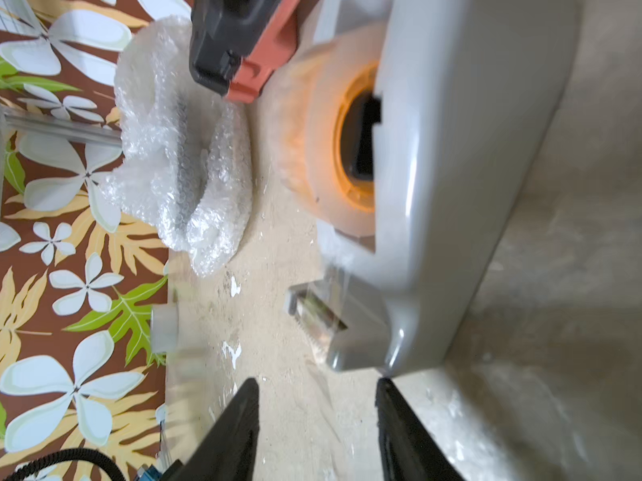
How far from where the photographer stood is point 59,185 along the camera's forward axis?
0.66 metres

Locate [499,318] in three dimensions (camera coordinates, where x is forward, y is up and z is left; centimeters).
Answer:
(8.7, -2.3, -5.6)

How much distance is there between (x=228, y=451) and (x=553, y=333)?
0.09m

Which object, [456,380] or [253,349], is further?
[253,349]

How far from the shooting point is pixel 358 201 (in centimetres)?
7.4

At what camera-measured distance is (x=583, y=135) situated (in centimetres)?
7.2

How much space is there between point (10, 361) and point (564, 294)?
945mm

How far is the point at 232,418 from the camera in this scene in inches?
2.87

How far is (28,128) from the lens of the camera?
2.055 feet

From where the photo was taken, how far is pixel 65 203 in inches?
26.05

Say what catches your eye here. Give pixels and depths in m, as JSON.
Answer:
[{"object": "tape dispenser", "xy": [452, 167], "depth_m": 0.065}]

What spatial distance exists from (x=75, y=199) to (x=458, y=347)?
901 mm

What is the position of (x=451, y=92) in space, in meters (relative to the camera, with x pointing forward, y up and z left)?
(0.057, 0.029, -0.027)

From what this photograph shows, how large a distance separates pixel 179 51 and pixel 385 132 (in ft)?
0.86

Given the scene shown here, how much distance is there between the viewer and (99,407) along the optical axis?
0.67 meters

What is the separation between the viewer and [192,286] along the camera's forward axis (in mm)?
465

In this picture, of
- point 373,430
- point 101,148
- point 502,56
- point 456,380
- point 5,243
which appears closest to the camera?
point 502,56

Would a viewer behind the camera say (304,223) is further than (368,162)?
Yes
